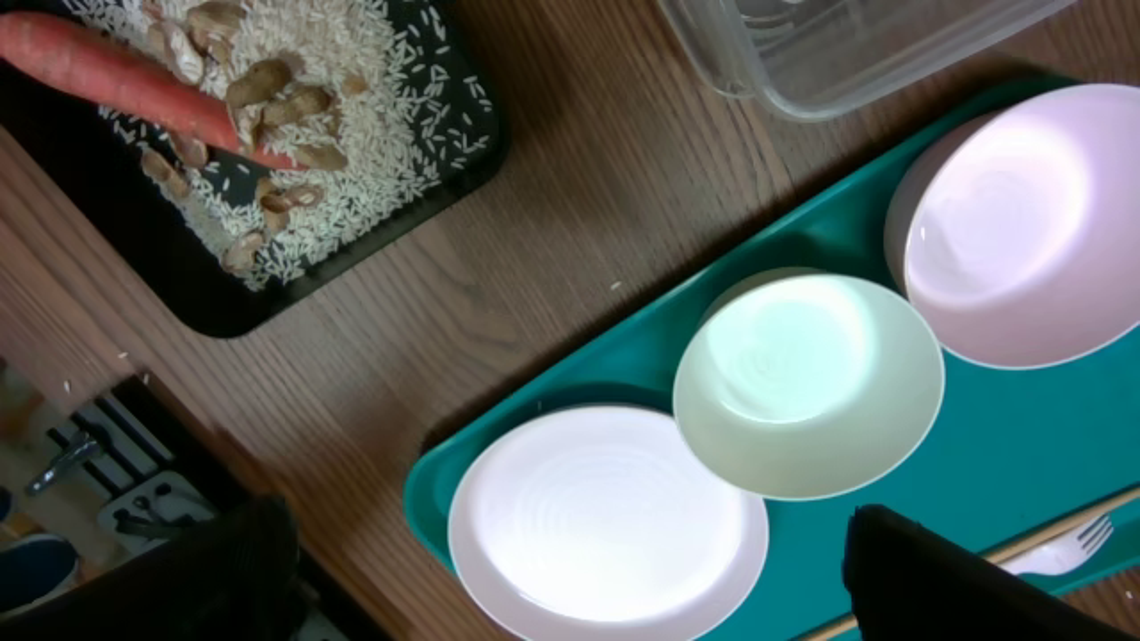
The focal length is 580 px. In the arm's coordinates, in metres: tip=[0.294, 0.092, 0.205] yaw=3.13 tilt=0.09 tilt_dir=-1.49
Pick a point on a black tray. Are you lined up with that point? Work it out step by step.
Black tray: at (89, 161)
Going straight down, the gripper lands at: (575, 237)
Error right in the picture ~ -0.235 m
Error up in the picture ~ 0.037 m
Picture right, in the arm's axes = (cos(yaw), sin(yaw)) = (cos(3.13), sin(3.13)) = (-1.000, 0.012)
Picture up, in the arm's axes = (-sin(yaw), cos(yaw)) = (-0.012, -1.000)
Move = error right * picture right + error up * picture up = -0.235 * (-1.000, 0.012) + 0.037 * (-0.012, -1.000) = (0.235, -0.040) m
Target = tip + move = (0.294, 0.092) + (0.235, -0.040) = (0.529, 0.052) m
Length of the move = sqrt(0.235**2 + (-0.040)**2) = 0.238 m
Lined up (within 0.02 m)? 0.238 >= 0.02, so no
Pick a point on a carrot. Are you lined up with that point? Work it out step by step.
Carrot: at (61, 52)
Going straight down, the gripper lands at: (575, 237)
Error right in the picture ~ -0.222 m
Error up in the picture ~ 0.083 m
Picture right, in the arm's axes = (cos(yaw), sin(yaw)) = (cos(3.13), sin(3.13)) = (-1.000, 0.012)
Picture up, in the arm's axes = (-sin(yaw), cos(yaw)) = (-0.012, -1.000)
Move = error right * picture right + error up * picture up = -0.222 * (-1.000, 0.012) + 0.083 * (-0.012, -1.000) = (0.221, -0.086) m
Target = tip + move = (0.294, 0.092) + (0.221, -0.086) = (0.515, 0.006) m
Length of the move = sqrt(0.221**2 + (-0.086)**2) = 0.237 m
Lined up (within 0.02 m)? 0.237 >= 0.02, so no
